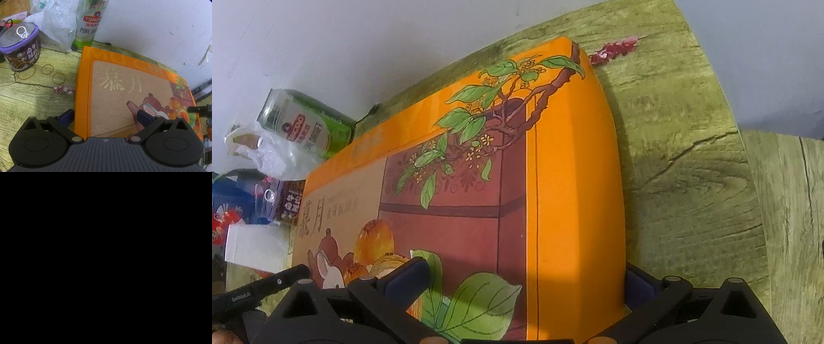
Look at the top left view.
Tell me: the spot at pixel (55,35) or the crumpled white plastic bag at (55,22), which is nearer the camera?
The crumpled white plastic bag at (55,22)
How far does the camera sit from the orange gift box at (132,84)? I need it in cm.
About 17.7 centimetres
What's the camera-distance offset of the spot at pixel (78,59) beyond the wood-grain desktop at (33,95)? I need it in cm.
About 8.0 centimetres
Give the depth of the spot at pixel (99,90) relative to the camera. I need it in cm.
About 14.9 centimetres
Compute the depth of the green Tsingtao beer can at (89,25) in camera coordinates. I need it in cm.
About 19.1 centimetres
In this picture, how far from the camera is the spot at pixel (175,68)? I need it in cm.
About 42.2 centimetres
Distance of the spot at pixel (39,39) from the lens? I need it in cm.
About 17.7 centimetres
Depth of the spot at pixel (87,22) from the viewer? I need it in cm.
About 18.3 centimetres
